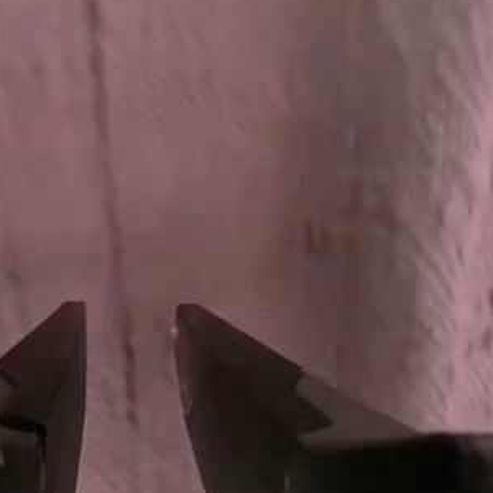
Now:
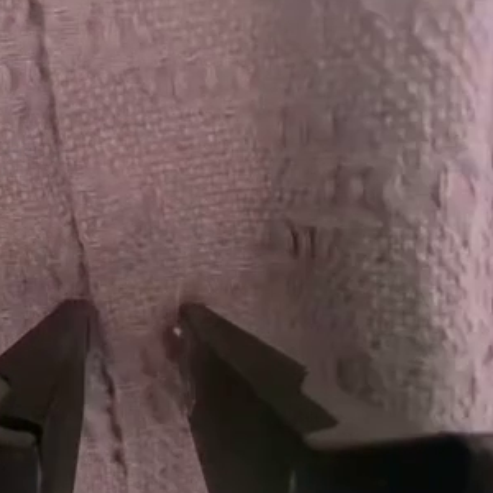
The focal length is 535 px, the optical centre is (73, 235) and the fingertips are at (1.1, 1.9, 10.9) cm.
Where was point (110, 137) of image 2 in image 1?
[153, 134]
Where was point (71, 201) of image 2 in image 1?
[112, 188]
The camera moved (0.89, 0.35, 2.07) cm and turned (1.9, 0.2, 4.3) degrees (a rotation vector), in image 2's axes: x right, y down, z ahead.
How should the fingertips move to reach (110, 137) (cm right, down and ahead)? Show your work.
Match in image 1: (153, 134)
Lens distortion: small
With the camera's turn undone = (153, 134) rotated by (-1.9, -0.2, -4.3) degrees = (144, 147)
Parallax in x = 144 - 110 = 34 px
Pixels from centre = 144 - 73 = 71 px
Depth = (focal length × move right - pixels from centre × move ahead) / parallax = (535 × 0.89 - 71 × 2.07) / 34 = (476.15 - 146.97) / 34 = 329.18 / 34 = 9.7 cm
Right of the camera = (x - centre x) × depth / focal length = (110 - 73) × 9.7 / 535 = 0.7 cm
Down from the camera = (y - centre y) × depth / focal length = (137 - 235) × 9.7 / 535 = -1.8 cm
Offset = (right, down, depth) - fingertips = (0.7, -1.8, 9.7) - (1.1, 1.9, 10.9) = (-0.4, -3.7, -1.2) cm
If I closed now, would that point be between the fingertips? no
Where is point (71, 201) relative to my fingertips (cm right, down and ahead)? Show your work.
Match in image 1: (112, 188)
Lens distortion: small
With the camera's turn undone = (112, 188) rotated by (-1.9, -0.2, -4.3) degrees = (107, 203)
Parallax in x = 107 - 71 = 36 px
Pixels from centre = 107 - 73 = 34 px
Depth = (focal length × move right - pixels from centre × move ahead) / parallax = (535 × 0.89 - 34 × 2.07) / 36 = (476.15 - 70.38) / 36 = 405.77 / 36 = 11.3 cm
Right of the camera = (x - centre x) × depth / focal length = (71 - 73) × 11.3 / 535 = 0.0 cm
Down from the camera = (y - centre y) × depth / focal length = (201 - 235) × 11.3 / 535 = -0.7 cm
Offset = (right, down, depth) - fingertips = (0.0, -0.7, 11.3) - (1.1, 1.9, 10.9) = (-1.1, -2.6, 0.4) cm
If I closed now, would that point be between the fingertips? no
